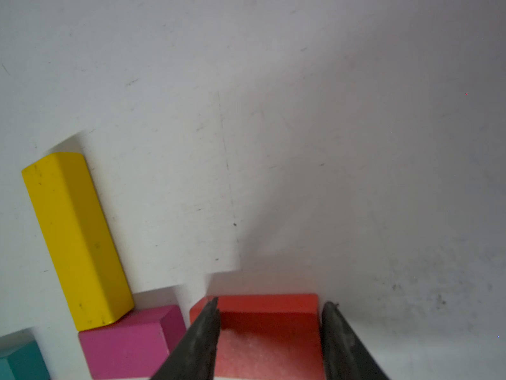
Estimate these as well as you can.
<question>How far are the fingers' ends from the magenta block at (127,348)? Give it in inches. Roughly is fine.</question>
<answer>3 inches</answer>
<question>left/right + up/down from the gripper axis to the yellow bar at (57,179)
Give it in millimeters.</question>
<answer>114 millimeters left, 43 millimeters up</answer>
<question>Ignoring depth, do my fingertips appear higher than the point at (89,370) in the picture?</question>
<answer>yes</answer>
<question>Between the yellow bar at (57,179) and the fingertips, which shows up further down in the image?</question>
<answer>the fingertips</answer>
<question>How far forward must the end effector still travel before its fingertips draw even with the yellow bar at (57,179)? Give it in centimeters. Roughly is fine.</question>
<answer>4 centimeters</answer>
